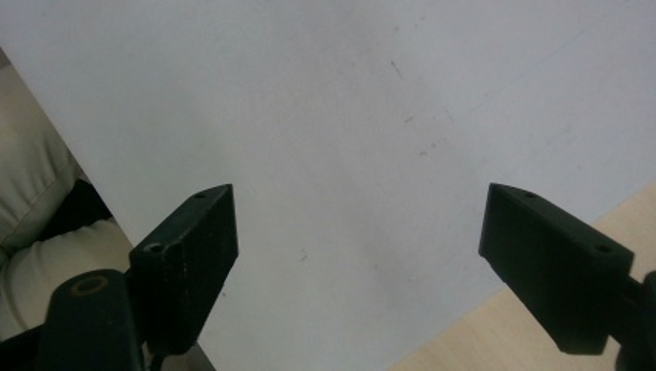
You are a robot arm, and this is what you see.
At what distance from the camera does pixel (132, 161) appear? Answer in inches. Depth: 9.8 inches.
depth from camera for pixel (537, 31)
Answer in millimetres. I'd say 259 millimetres.
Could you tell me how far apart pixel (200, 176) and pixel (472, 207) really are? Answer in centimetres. 20.5 centimetres
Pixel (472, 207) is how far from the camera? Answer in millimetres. The depth is 252 millimetres.
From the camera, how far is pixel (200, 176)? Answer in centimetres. That's 24.9 centimetres.
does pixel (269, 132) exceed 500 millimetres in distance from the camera no
